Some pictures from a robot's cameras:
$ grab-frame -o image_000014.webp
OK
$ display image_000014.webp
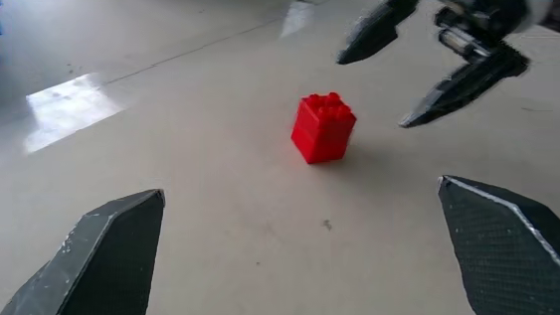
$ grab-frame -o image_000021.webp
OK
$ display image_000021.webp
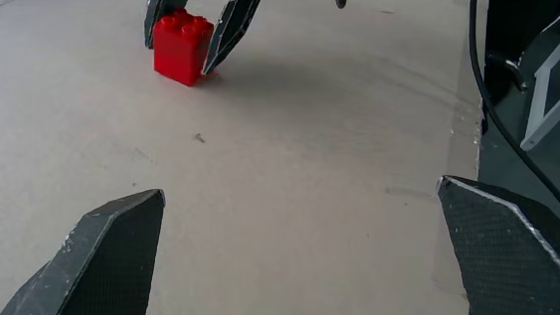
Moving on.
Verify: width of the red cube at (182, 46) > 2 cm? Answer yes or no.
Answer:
yes
